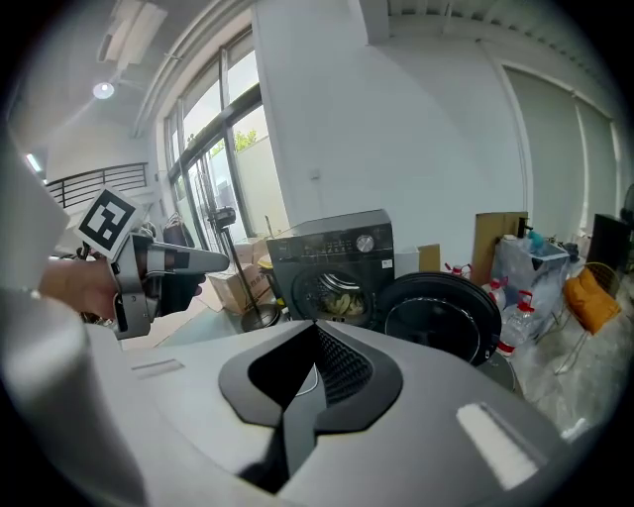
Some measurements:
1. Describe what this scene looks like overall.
A wide fisheye view shows a bright room with white walls and tall windows on the left. A dark front-loading washing machine stands against the wall, with a round black object beside it and assorted clutter to the right. A gripper's jaws fill the foreground, and a hand holding another device with a black-and-white square marker is on the left.
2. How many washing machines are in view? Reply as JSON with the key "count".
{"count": 1}
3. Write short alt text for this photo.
Gripper facing a front-loading washer in a cluttered room
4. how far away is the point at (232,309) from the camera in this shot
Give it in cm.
150.4 cm.
